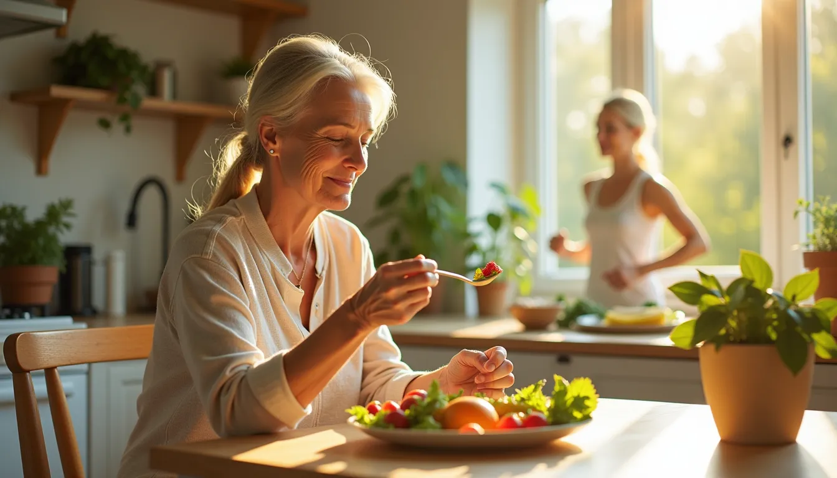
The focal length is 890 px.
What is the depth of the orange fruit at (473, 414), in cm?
107.1
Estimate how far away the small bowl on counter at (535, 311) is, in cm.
275.2
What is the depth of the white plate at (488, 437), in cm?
102.6
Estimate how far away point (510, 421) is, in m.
1.076
